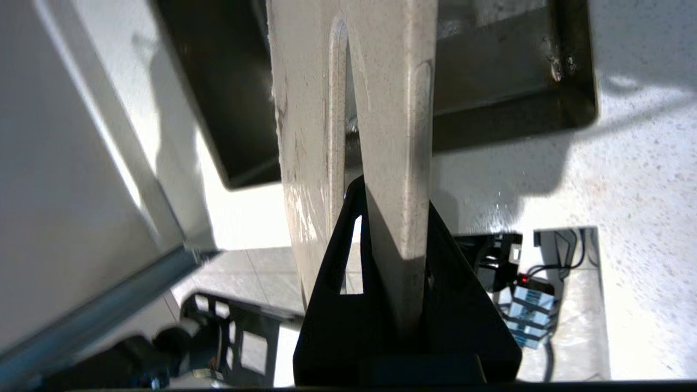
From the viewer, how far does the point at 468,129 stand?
44.3 cm

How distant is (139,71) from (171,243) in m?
0.300

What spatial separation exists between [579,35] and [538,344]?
39.81 inches

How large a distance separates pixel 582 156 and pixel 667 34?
11.1 centimetres

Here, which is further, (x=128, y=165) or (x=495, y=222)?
(x=128, y=165)

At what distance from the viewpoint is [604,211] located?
33.9 cm

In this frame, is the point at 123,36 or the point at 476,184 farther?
the point at 123,36

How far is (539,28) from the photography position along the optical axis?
1.536 feet

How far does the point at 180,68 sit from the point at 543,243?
3.388 ft

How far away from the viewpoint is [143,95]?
57.3 cm

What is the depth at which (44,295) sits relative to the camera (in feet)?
1.782

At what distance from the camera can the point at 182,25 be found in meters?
0.525

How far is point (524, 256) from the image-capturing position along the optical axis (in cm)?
108.1

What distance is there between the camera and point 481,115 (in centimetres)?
48.3

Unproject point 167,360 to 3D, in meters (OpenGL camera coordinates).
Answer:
(-0.279, -0.246, -0.526)

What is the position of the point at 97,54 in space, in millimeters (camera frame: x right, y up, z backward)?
(-437, 247, -593)
